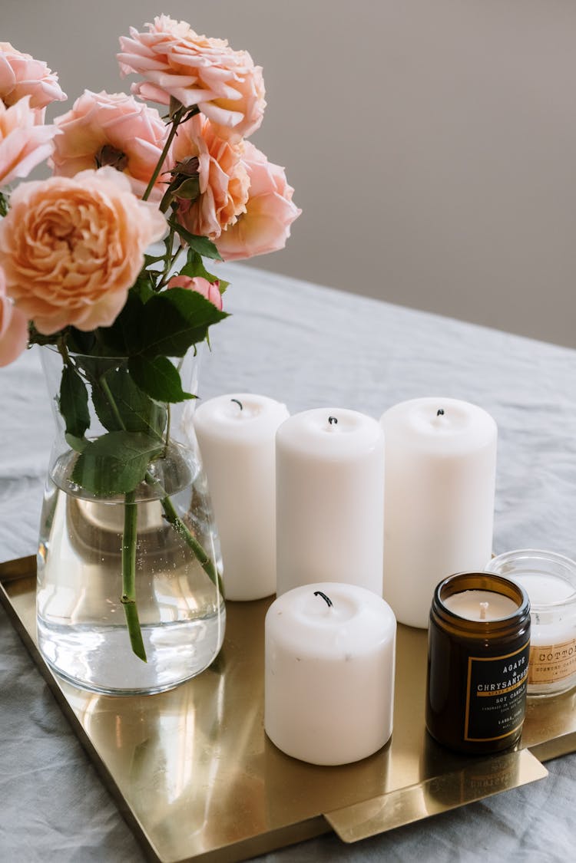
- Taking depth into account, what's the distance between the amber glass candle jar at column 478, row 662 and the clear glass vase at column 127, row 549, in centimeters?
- 22.0 cm.
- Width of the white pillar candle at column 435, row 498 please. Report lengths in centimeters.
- 7.3 cm.
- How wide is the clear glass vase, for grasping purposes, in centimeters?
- 11.1 cm.
